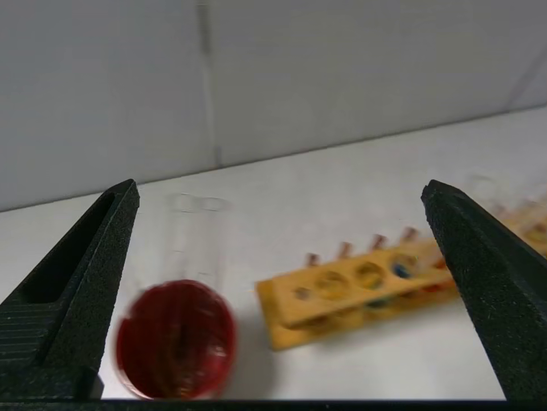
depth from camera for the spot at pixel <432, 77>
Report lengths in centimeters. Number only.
42.7
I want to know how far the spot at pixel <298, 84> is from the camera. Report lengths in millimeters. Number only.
378
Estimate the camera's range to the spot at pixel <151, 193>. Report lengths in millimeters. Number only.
424
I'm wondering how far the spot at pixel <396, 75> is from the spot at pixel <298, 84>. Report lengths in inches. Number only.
4.5
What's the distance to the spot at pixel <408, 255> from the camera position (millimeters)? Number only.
291
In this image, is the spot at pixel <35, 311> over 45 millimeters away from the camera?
yep
